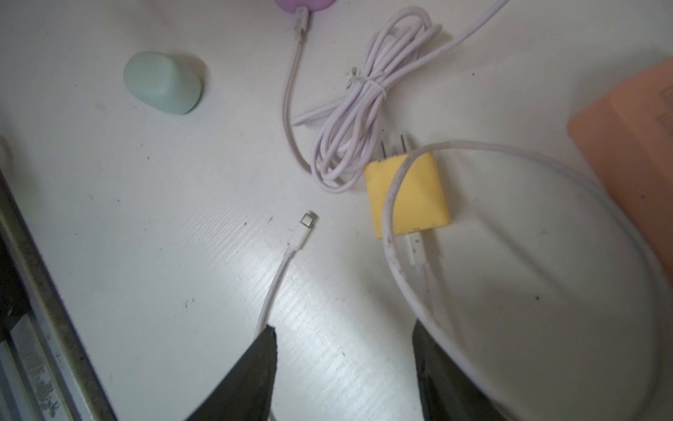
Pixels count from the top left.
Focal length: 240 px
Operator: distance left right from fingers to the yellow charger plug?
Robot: 1.7 inches to the right
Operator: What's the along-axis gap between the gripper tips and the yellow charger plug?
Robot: 2.1 inches
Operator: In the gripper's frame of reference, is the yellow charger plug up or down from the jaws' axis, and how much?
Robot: 1.1 inches up
